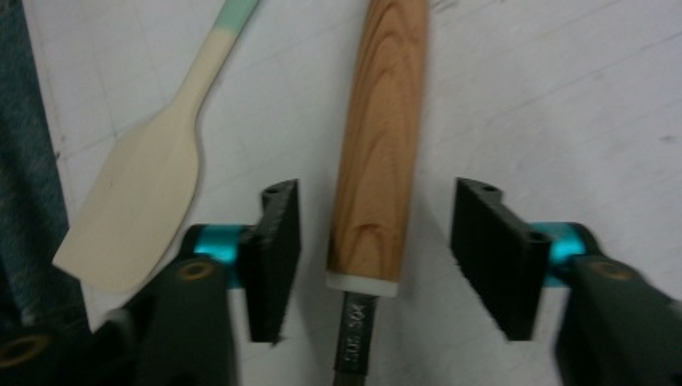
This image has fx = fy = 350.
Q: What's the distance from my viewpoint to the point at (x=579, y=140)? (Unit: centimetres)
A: 11.0 centimetres
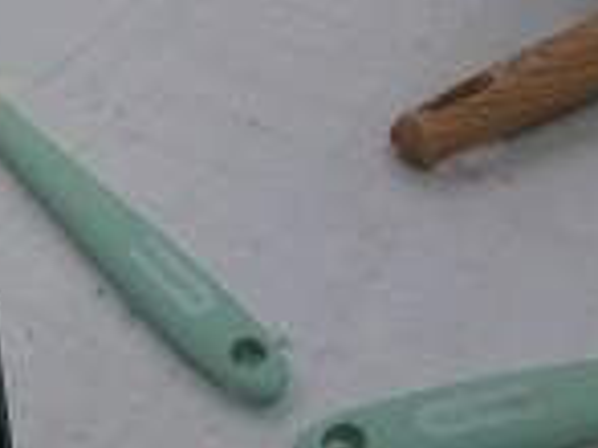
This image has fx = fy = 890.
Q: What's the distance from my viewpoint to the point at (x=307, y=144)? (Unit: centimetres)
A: 22.9 centimetres
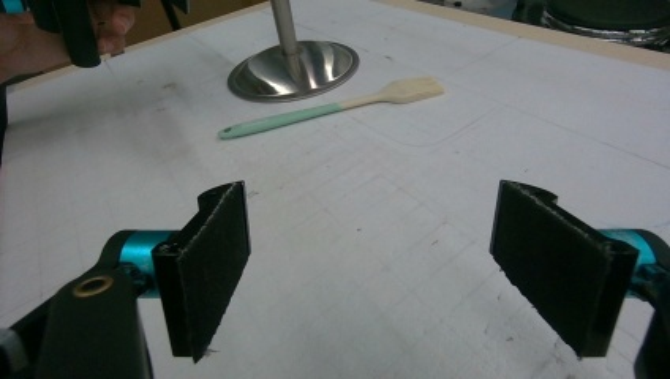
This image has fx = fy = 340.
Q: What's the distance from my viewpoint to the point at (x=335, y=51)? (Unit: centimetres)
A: 39.3 centimetres
